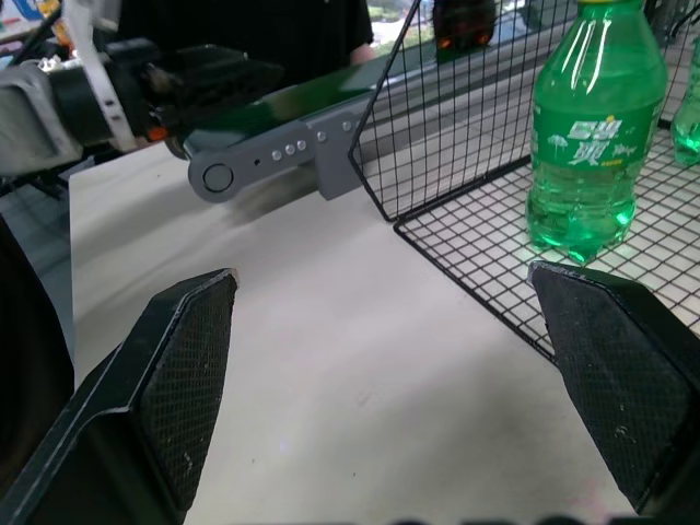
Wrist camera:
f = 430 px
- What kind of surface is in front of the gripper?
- It is a plain white tabletop.
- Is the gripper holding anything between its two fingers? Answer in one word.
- No
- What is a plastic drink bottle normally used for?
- It is used to store and carry a drink.
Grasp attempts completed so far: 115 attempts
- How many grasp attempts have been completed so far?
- So far, 115 grasp attempts have been completed.
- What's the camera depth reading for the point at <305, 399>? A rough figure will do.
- 0.22 metres
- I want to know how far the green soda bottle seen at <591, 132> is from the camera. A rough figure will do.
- 0.21 metres
